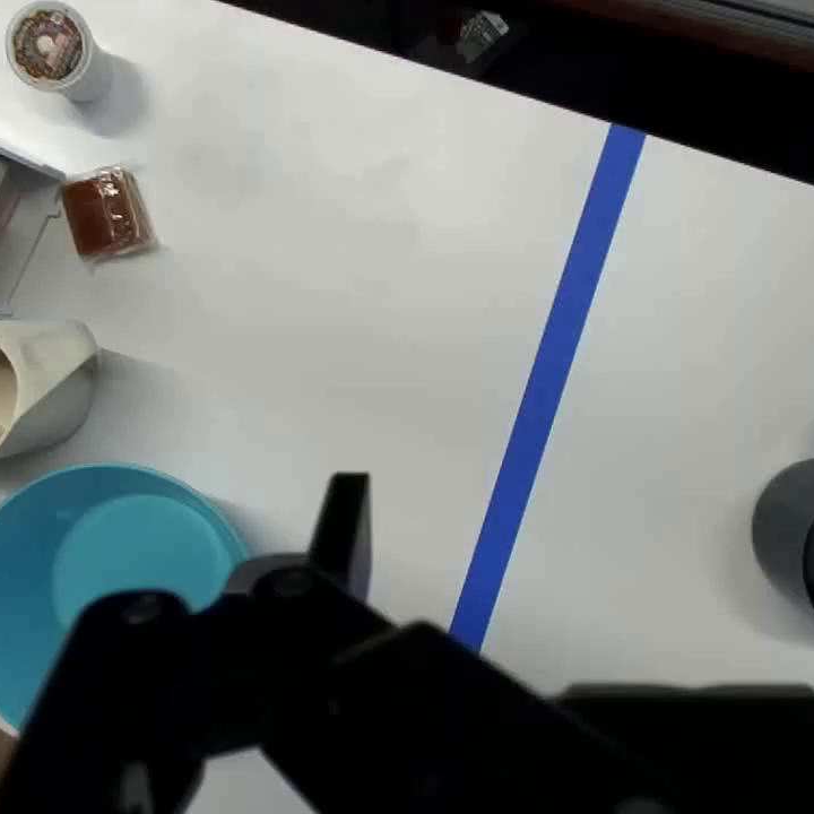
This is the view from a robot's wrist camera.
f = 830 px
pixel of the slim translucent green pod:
not found
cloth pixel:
not in frame
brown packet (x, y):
[105, 213]
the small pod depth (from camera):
50.6 cm
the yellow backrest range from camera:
not visible
